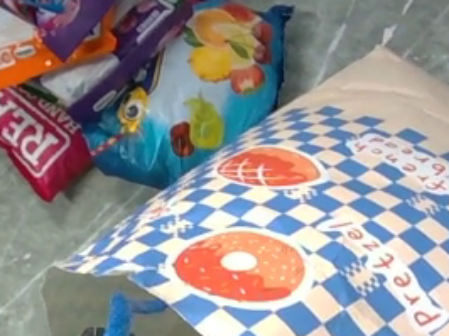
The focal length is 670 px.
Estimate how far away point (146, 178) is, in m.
0.571
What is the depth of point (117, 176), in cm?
58.3
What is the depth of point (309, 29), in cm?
59.7
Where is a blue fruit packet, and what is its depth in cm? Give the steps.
Position in the image: (211, 85)
Edges: (122, 178), (281, 5)
Span in pixels = sqrt((281 - 122)^2 + (178 - 5)^2) = 235 px
True span: about 21.0 cm
Depth = focal length * true span / span in pixels = 670 * 21.0 / 235 = 59.9 cm
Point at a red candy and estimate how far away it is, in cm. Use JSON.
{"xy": [34, 130], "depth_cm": 61.7}
